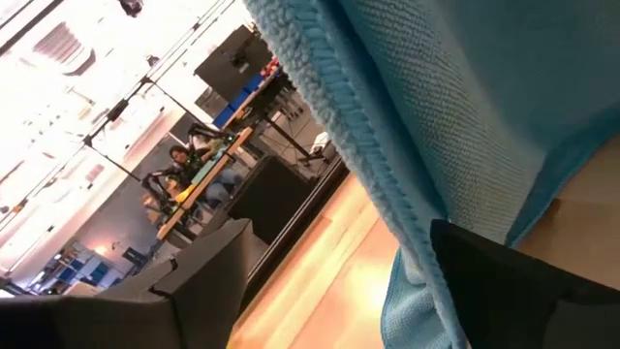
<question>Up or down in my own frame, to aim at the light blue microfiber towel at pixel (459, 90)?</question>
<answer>up</answer>
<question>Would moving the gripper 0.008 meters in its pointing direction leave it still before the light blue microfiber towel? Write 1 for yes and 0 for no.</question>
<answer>1</answer>
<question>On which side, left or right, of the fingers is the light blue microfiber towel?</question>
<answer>right</answer>
